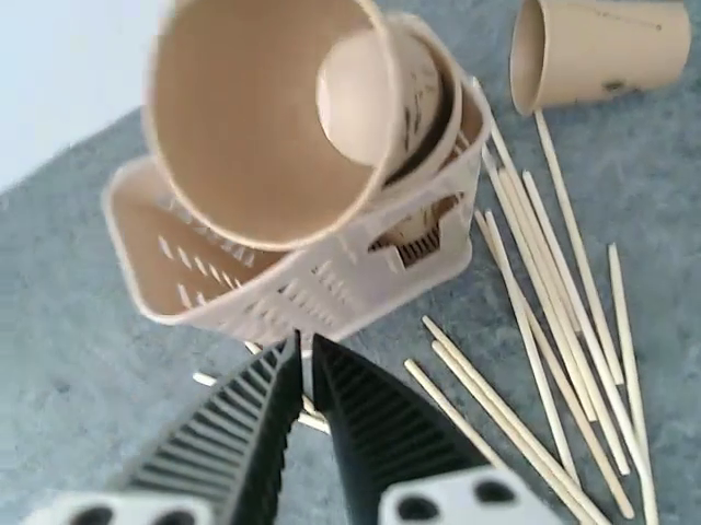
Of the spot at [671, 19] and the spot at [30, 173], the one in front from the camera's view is the spot at [671, 19].
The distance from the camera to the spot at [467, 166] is 19 centimeters.
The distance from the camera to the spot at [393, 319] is 33 centimeters.
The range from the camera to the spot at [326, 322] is 29 centimeters.
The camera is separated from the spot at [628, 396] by 28 centimeters.
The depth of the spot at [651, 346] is 29 centimeters.
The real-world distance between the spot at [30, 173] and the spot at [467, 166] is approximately 40 centimeters.
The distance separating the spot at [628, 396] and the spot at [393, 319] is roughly 14 centimeters.
